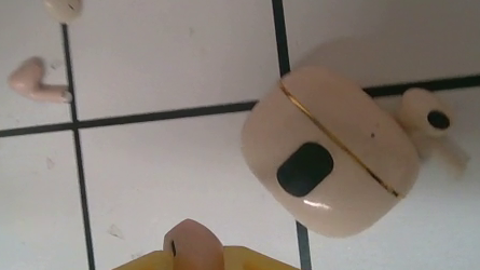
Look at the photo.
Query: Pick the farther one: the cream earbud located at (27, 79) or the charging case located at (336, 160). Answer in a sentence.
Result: When the cream earbud located at (27, 79) and the charging case located at (336, 160) are compared by camera distance, the farther is the cream earbud.
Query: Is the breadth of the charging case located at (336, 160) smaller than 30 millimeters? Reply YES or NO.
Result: NO.
